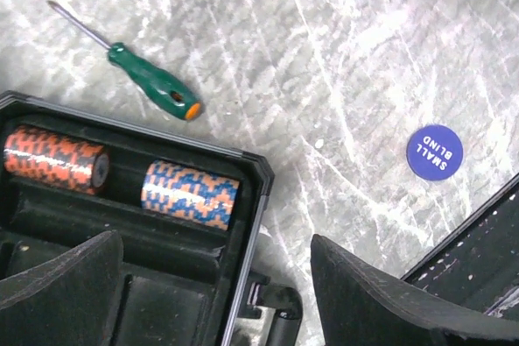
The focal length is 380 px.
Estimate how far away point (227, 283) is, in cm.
28.3
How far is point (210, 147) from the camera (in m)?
0.27
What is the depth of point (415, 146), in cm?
32.2
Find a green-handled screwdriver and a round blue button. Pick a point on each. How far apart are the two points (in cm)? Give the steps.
Green-handled screwdriver: at (160, 85), depth ≈ 30.0 cm
Round blue button: at (436, 146), depth ≈ 32.2 cm
Gap in the image plane ≈ 23.6 cm
Depth gap = 32.2 - 30.0 = 2.2 cm
Straight-line distance = sqrt(gap in the image plane^2 + depth gap^2) = sqrt(23.6^2 + 2.2^2) = 23.7 cm
